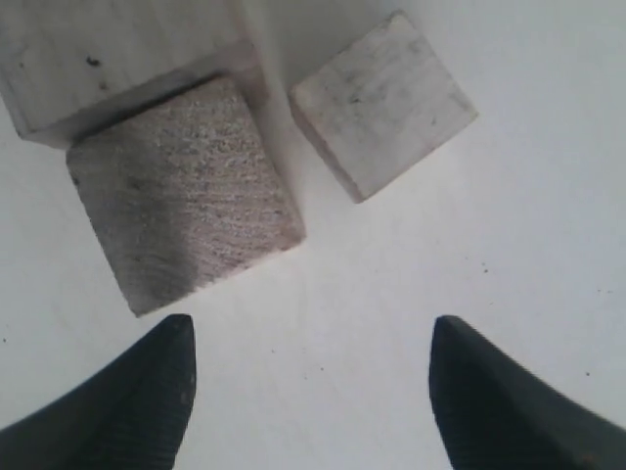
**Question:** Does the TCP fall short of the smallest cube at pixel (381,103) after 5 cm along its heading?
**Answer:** No

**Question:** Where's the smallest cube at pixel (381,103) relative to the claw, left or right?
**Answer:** Right

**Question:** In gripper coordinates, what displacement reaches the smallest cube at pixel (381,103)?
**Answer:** 2.0 cm right, 5.5 cm up and 2.9 cm forward

